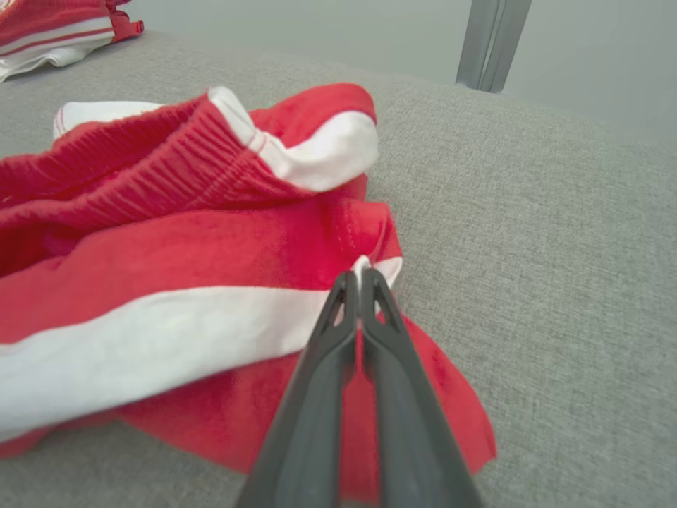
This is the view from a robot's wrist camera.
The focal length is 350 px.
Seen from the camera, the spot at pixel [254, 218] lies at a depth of 4.2 inches.
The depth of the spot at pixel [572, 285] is 5.7 inches.
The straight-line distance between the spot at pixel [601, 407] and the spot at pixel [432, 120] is 7.4 inches.
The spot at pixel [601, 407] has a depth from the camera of 4.6 inches.
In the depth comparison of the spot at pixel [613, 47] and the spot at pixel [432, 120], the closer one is the spot at pixel [432, 120].
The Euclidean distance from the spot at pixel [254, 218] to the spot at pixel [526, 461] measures 4.5 inches.
